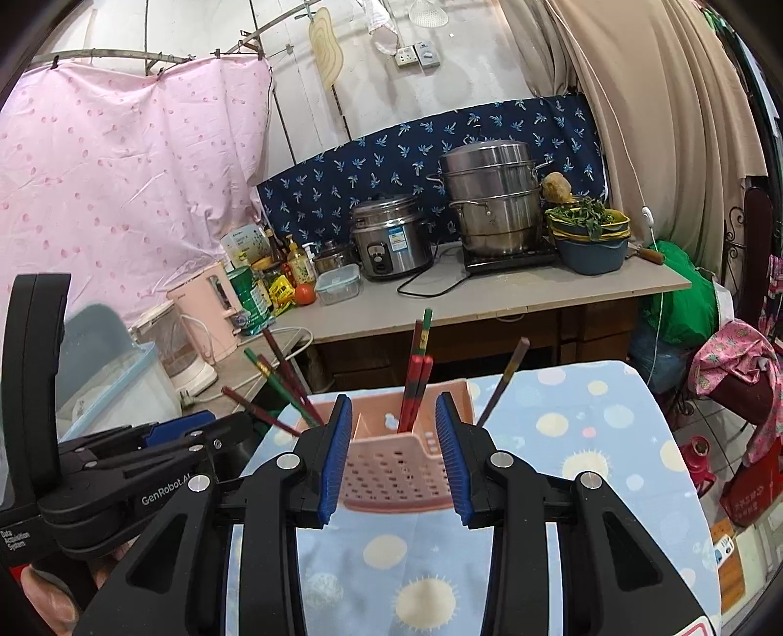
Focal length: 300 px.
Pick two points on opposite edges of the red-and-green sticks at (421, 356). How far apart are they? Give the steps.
Actual span ≈ 11.8 cm
Edge pixels: (408, 431), (430, 309)
Span in pixels = √((430 - 408)² + (431 - 309)²) = 124 px
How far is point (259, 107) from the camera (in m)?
0.995
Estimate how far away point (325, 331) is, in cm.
78.6
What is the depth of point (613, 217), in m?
0.603
